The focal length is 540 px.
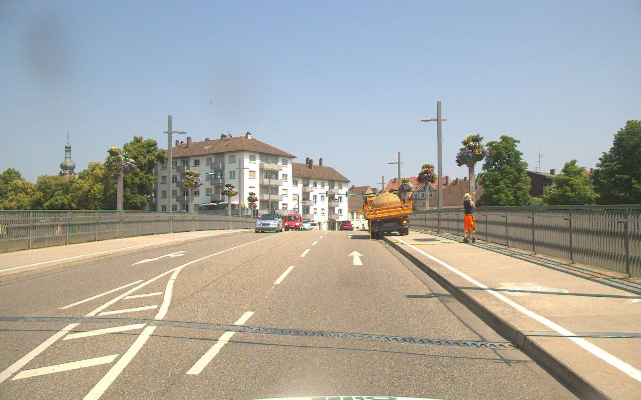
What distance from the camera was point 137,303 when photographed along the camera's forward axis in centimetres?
879

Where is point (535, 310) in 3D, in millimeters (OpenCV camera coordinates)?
(2819, 1463, 7267)

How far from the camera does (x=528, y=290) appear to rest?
9.04 meters

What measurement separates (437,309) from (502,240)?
1054cm

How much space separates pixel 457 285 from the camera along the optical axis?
972 centimetres

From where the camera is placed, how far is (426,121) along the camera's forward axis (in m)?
29.8

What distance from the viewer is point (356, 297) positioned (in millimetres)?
9235

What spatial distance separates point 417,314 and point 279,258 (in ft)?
29.3

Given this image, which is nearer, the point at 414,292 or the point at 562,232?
the point at 414,292

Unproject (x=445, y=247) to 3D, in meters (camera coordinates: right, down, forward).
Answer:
(4.19, 1.69, 18.93)

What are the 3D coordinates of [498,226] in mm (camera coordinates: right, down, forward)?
(5931, 981, 18522)

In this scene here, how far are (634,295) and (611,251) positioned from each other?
2718 millimetres

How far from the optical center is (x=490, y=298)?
8255 mm

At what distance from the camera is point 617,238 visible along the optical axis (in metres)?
10.4

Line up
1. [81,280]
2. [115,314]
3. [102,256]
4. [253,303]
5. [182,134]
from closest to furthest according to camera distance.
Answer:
[115,314] → [253,303] → [81,280] → [102,256] → [182,134]

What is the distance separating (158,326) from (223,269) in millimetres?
6496

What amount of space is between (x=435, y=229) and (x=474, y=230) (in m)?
10.9

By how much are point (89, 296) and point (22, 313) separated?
5.17 ft

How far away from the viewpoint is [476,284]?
985cm

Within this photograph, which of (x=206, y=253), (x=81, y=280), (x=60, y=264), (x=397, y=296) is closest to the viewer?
(x=397, y=296)

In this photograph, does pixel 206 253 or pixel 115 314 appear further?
pixel 206 253

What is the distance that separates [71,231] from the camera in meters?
21.4

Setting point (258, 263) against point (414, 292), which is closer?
point (414, 292)
